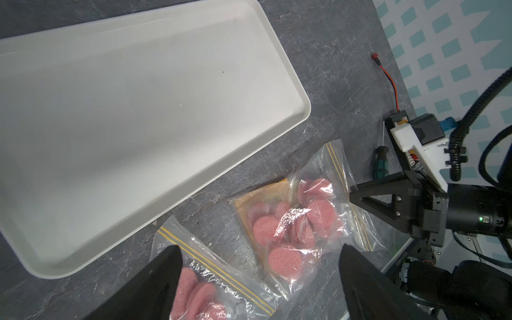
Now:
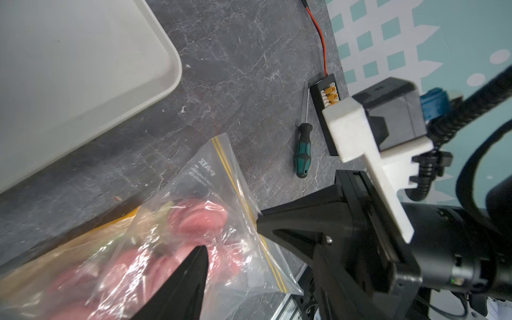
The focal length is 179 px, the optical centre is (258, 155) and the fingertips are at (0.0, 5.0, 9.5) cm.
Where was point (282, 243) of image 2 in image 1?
[368, 208]
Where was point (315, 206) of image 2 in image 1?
[389, 182]
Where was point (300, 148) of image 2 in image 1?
[378, 164]
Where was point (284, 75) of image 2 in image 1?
[364, 111]
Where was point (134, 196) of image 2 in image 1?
[280, 175]
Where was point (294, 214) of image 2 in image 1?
[376, 186]
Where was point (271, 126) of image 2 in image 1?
[355, 146]
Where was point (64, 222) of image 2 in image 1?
[256, 180]
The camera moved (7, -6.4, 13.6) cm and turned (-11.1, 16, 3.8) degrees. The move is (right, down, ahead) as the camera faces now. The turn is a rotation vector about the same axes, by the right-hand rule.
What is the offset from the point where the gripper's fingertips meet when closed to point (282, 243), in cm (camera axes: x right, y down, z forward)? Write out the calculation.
Same point in image 1: (368, 208)
Lens distortion: small
With the camera's turn undone = (368, 208) rotated by (11.1, -16, -3.8) degrees = (307, 163)
Disparity in y = 163 - 243 = -80 px
Pixels from centre = 163 - 155 = 8 px
Depth = (focal length * move down - pixels from centre * move ahead) / disparity = (179 * (-6.4) - 8 * 13.6) / (-80) = (-1145.6 - 108.8) / (-80) = -1254.4 / (-80) = 15.7 cm
Right of the camera ≈ 2.2 cm
Down from the camera ≈ 7.3 cm
Offset = (right, down, depth) - fingertips = (2.2, 7.3, 15.7) - (0.0, 5.0, 9.5) = (2.2, 2.3, 6.2) cm
Would closing now pinch that exact spot? no
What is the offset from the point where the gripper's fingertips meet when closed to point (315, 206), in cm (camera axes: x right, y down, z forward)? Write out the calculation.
Same point in image 1: (389, 182)
Lens distortion: small
With the camera's turn undone = (389, 182) rotated by (11.1, -16, -3.8) degrees = (324, 140)
Disparity in y = 140 - 206 = -66 px
Pixels from centre = 140 - 155 = -15 px
Depth = (focal length * move down - pixels from centre * move ahead) / disparity = (179 * (-6.4) - (-15) * 13.6) / (-66) = (-1145.6 - (-204)) / (-66) = -941.6 / (-66) = 14.3 cm
Right of the camera ≈ 4.5 cm
Down from the camera ≈ 3.8 cm
Offset = (right, down, depth) - fingertips = (4.5, 3.8, 14.3) - (0.0, 5.0, 9.5) = (4.5, -1.2, 4.8) cm
Would closing now pinch that exact spot? no
